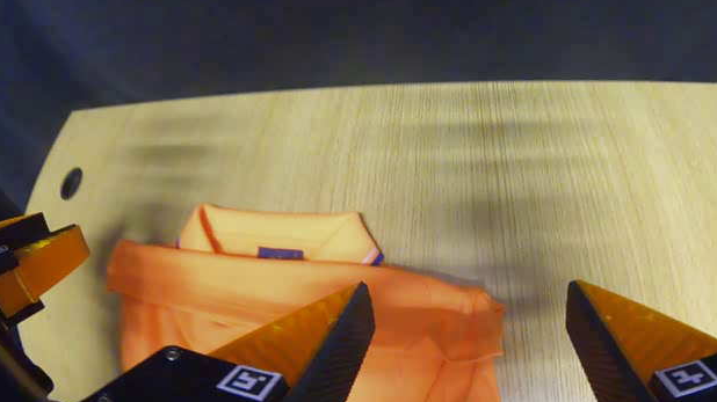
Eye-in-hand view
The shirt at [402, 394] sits 21.9 cm from the camera.
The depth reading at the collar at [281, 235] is 29.6 cm.
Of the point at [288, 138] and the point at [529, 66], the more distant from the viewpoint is the point at [288, 138].
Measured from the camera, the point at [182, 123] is 41.0 cm away.
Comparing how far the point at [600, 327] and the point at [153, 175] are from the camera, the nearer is the point at [600, 327].
